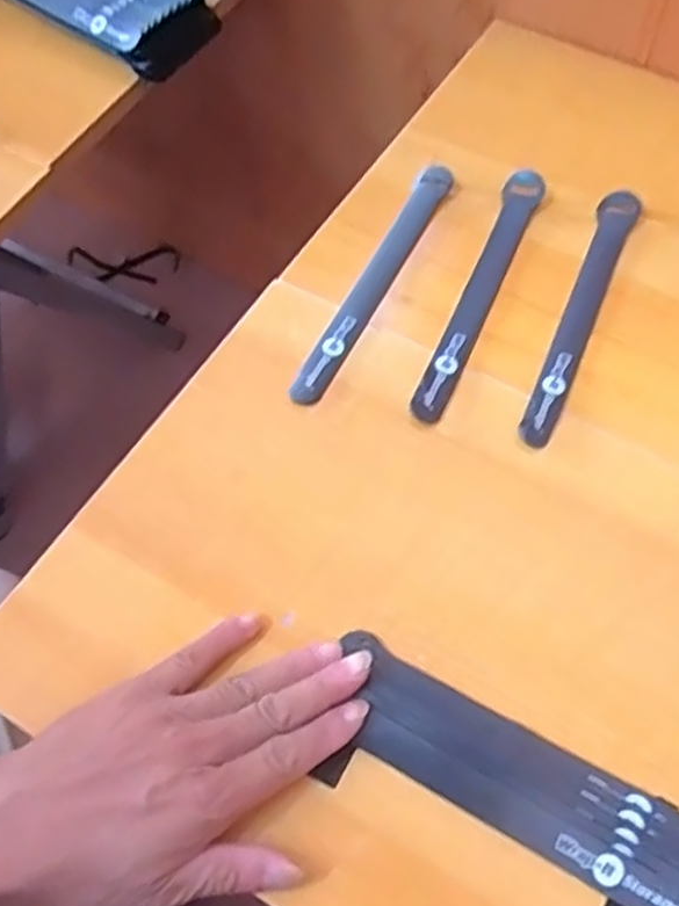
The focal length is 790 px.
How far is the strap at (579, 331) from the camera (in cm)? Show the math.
Edges: (626, 190), (525, 443)
True size ~ 16.4 cm
Size in the image = sqrt((626 - 525)**2 + (443 - 190)**2) = 272 px
Depth = focal length * true size / size in the image = 790 * 16.4 / 272 = 47.6 cm
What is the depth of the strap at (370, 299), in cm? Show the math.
Edges: (445, 166), (297, 405)
True size ~ 17.4 cm
Size in the image = sqrt((445 - 297)**2 + (405 - 166)**2) = 281 px
Depth = focal length * true size / size in the image = 790 * 17.4 / 281 = 48.9 cm
